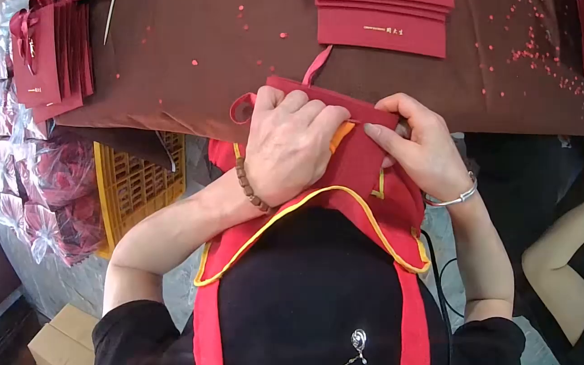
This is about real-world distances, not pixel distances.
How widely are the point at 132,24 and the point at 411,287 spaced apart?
40.8 centimetres

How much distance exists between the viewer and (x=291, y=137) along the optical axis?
0.689ft

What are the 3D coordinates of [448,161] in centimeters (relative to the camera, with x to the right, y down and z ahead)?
(13.7, -2.0, 21.6)

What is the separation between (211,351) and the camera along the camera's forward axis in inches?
6.06

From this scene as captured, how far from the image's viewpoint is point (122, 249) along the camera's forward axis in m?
0.25

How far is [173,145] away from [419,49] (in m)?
0.76

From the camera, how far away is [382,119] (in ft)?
0.85

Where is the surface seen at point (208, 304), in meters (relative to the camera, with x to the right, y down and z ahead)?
(-0.062, 0.089, 0.185)

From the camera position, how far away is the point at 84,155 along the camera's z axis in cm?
43.1

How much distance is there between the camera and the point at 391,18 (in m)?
0.24

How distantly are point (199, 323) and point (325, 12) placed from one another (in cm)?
30.1

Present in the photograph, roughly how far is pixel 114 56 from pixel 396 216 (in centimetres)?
41.4

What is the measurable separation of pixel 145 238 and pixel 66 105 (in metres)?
0.23

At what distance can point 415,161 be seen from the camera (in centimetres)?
22.6

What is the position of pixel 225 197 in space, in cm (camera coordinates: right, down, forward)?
(-6.0, 1.3, 24.7)

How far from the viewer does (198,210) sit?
25.2cm

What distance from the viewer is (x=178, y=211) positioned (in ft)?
0.84

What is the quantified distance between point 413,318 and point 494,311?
6.44 inches
